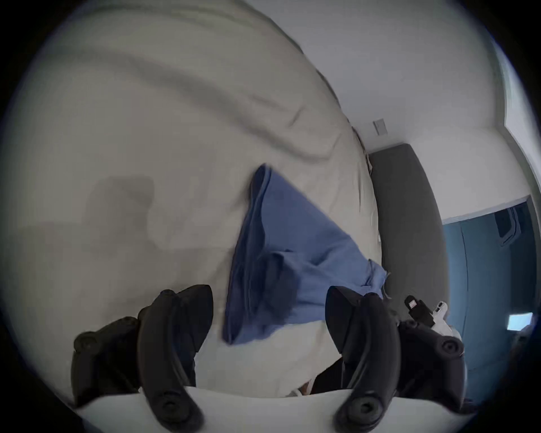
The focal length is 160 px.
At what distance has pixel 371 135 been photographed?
1175 millimetres

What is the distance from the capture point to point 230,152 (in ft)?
0.46

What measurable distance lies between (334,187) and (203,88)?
0.31 m

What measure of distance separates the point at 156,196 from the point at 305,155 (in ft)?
0.76

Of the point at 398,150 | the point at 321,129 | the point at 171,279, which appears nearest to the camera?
the point at 171,279

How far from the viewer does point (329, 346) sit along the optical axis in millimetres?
233

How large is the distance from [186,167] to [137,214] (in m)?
0.05

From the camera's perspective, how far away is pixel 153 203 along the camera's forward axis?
86 millimetres

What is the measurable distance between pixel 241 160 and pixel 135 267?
0.13m

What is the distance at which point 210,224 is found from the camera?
116 millimetres

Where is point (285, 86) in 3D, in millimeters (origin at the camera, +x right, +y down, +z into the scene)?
(30, -273, 261)

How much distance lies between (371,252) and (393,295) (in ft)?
1.52

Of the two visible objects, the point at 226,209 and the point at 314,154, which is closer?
the point at 226,209

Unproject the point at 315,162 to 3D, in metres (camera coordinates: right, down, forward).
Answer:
(0.084, -0.103, 0.283)

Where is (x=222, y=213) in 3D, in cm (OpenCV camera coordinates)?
(-3.9, -0.3, 12.6)

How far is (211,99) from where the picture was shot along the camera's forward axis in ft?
0.42

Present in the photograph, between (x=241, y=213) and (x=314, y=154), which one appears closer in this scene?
(x=241, y=213)

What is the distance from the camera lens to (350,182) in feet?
1.55

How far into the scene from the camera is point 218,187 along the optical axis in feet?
0.41

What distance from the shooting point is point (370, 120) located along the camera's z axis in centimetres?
104.8

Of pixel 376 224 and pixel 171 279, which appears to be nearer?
pixel 171 279

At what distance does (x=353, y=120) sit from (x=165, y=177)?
5.019 feet

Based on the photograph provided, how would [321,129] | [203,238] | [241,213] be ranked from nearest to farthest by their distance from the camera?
[203,238], [241,213], [321,129]
